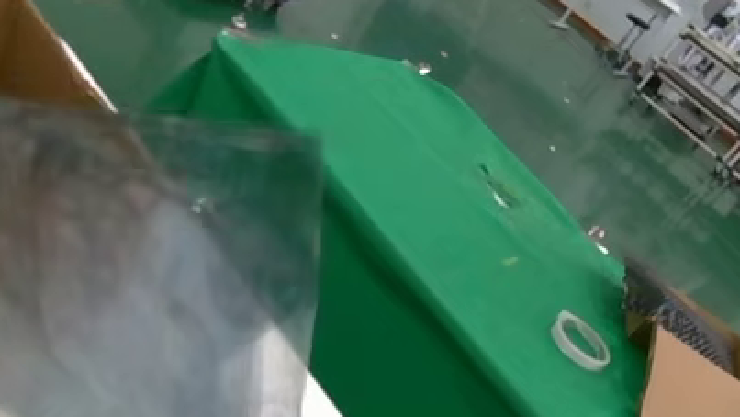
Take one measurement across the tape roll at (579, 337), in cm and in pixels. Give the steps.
True span ≈ 9.8 cm
Opposite edges: (553, 322), (609, 364)
Apparent span = √((609 − 553)² + (364 − 322)²) = 70 px
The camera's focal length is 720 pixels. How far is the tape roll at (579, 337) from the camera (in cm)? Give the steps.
Depth = focal length × true span ÷ apparent span = 720 × 9.8 ÷ 70 = 100.8 cm
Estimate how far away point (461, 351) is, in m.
0.881
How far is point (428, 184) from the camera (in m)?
1.150
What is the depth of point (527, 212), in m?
1.291
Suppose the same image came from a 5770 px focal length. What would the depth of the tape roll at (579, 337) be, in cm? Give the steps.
Depth = focal length × true span ÷ apparent span = 5770 × 9.8 ÷ 70 = 807.8 cm
